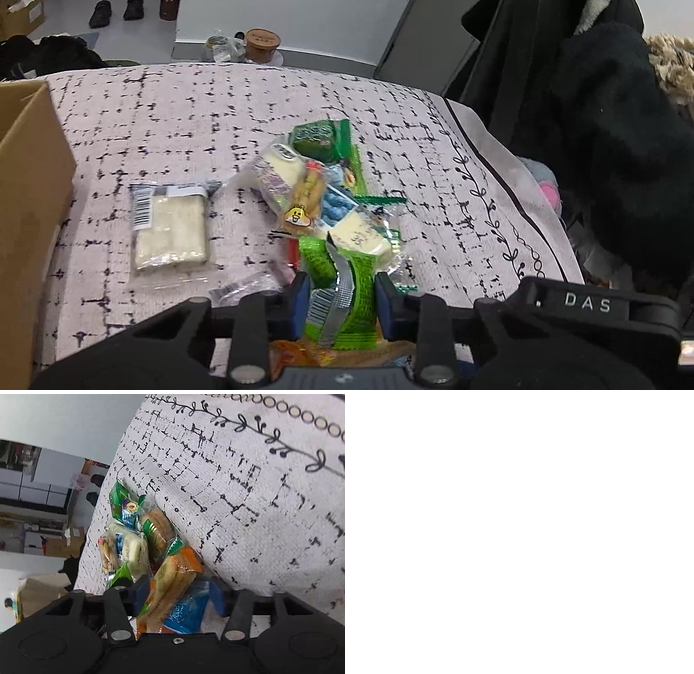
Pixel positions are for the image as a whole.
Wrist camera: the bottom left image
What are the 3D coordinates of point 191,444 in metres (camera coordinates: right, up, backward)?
(0.021, 0.103, -0.206)

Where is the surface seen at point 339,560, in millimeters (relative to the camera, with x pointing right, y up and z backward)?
(104, -17, -87)

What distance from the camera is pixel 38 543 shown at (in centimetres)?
239.6

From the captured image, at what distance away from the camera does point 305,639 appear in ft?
0.15

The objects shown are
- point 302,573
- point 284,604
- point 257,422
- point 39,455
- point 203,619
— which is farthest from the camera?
point 39,455

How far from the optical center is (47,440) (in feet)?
3.05

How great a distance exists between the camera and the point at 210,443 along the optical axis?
0.18 metres

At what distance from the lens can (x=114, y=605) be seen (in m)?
0.08

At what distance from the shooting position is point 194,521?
0.555 ft

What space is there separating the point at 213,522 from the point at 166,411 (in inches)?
7.27

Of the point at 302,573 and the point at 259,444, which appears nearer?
the point at 302,573

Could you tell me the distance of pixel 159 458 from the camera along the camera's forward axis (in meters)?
0.25

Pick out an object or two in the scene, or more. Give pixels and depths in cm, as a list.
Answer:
- orange packet (173, 582): 16.3 cm

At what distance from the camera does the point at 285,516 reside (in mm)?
120

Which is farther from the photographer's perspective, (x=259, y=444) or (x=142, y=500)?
(x=142, y=500)

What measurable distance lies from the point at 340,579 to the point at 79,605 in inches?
5.74

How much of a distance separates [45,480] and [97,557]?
2356mm

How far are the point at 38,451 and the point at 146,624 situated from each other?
258.2 centimetres
